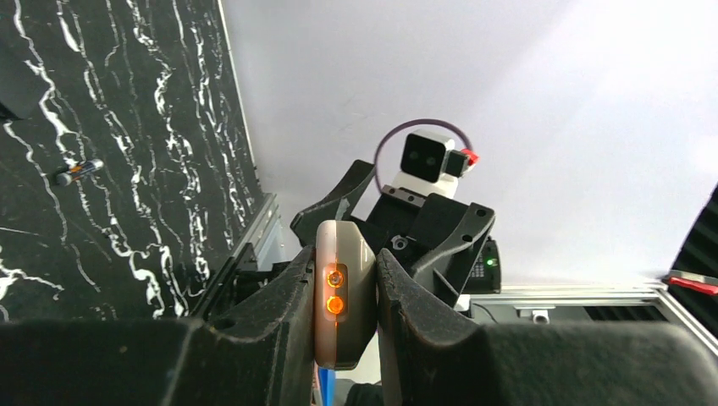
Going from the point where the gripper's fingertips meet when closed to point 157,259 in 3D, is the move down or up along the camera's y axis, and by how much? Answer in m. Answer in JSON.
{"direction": "down", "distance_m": 0.043}

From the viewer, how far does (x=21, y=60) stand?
0.26 m

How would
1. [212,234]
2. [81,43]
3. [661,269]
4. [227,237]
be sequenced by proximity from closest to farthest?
1. [81,43]
2. [212,234]
3. [227,237]
4. [661,269]

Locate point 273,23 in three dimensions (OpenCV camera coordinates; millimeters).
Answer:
(-146, -342, 678)

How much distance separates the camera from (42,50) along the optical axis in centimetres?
28.7

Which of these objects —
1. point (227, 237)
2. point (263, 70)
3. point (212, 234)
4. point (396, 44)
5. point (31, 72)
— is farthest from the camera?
point (263, 70)

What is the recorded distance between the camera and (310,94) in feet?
2.40

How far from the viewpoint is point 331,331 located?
0.363ft

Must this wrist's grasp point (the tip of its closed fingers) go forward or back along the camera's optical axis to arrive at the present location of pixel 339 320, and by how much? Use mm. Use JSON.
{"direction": "back", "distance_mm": 38}

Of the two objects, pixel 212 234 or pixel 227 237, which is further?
pixel 227 237

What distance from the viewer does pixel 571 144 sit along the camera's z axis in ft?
2.38

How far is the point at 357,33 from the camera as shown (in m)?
0.67

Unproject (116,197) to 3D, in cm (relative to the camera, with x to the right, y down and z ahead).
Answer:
(-23.4, -0.9, 36.0)

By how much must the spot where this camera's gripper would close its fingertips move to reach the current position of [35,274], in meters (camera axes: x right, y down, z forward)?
(-0.238, 0.034, 0.125)

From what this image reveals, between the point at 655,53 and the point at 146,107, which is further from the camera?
the point at 655,53

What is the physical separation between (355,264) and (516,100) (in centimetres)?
69.2

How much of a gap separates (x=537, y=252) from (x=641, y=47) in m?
0.45

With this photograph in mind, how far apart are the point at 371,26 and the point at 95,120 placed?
493 millimetres

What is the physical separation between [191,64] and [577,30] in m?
0.64

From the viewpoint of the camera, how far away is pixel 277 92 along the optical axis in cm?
73.6

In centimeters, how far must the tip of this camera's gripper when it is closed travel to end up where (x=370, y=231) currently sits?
17.5

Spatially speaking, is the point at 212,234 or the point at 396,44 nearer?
the point at 212,234

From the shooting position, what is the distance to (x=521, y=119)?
2.330 feet

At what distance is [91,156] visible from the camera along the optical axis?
1.084 ft

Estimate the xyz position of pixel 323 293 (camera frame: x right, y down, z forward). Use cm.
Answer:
(-0.9, 2.7, 11.4)

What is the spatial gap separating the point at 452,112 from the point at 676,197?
1.682 ft

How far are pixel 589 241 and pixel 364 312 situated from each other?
89.7 centimetres
